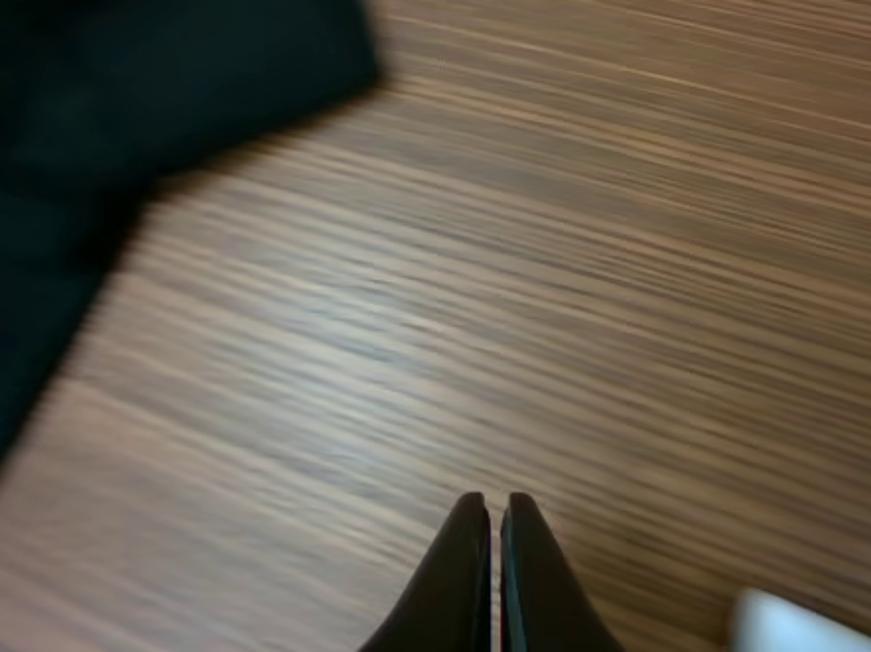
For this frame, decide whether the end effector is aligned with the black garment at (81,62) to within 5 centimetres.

no

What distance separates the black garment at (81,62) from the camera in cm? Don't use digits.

sixteen centimetres

